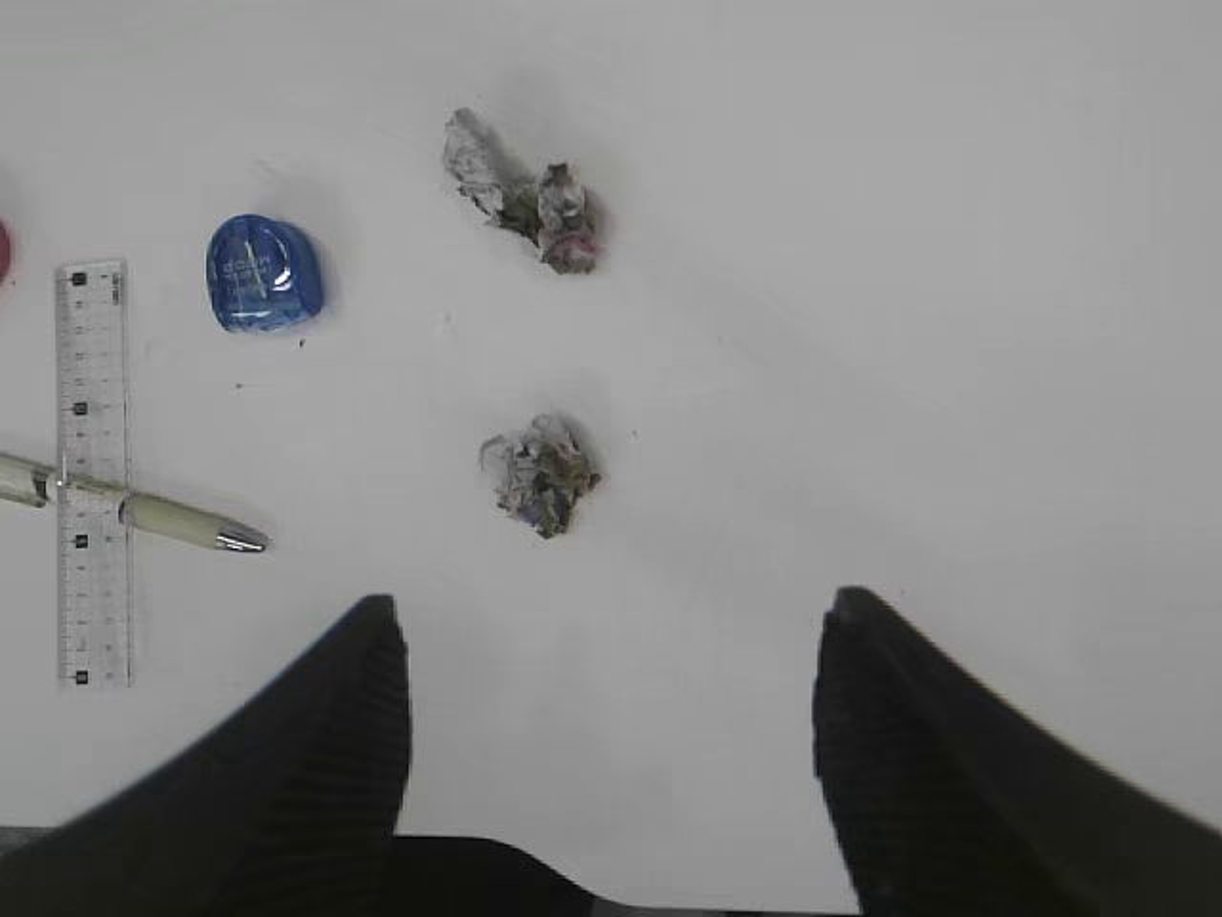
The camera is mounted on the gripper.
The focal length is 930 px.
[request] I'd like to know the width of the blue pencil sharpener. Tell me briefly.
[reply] Probably around 1.5 inches.
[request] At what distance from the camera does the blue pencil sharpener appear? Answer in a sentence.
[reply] The blue pencil sharpener sits about 13.1 inches away.
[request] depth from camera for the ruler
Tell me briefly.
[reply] Depth: 14.3 inches.
